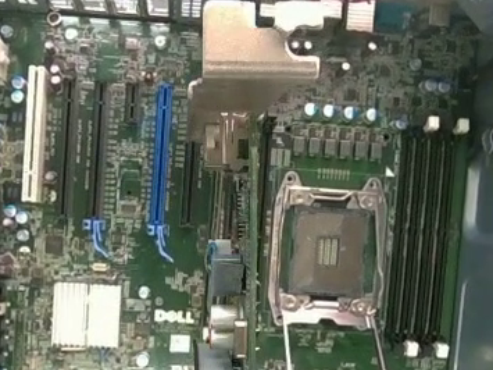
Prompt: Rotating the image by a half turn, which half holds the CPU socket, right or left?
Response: left

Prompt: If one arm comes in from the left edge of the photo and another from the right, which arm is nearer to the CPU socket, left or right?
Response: right

